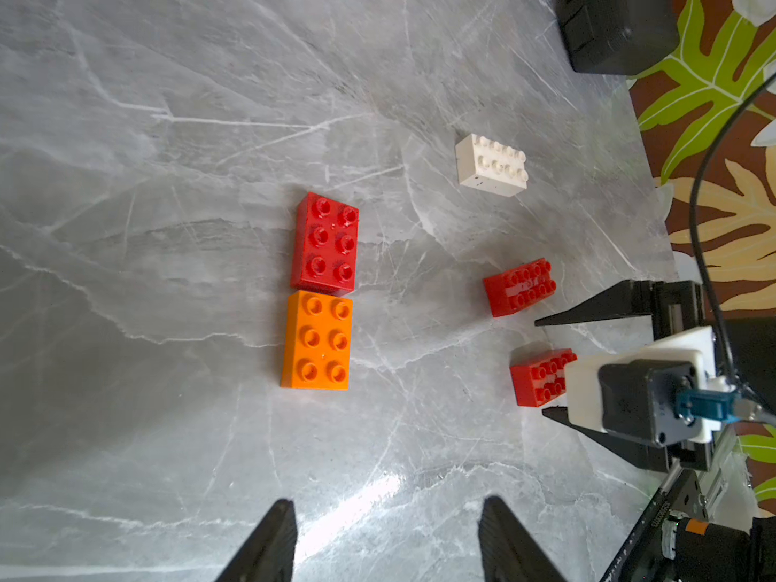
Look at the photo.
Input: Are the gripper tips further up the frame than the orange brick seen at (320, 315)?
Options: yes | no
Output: no
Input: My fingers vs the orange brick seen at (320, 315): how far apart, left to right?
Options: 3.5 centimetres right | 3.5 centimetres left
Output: 3.5 centimetres left
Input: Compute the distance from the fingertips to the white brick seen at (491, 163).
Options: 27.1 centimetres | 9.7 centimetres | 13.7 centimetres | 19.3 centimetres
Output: 27.1 centimetres
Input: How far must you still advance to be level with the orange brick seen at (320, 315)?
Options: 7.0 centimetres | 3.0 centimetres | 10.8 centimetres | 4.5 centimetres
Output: 10.8 centimetres
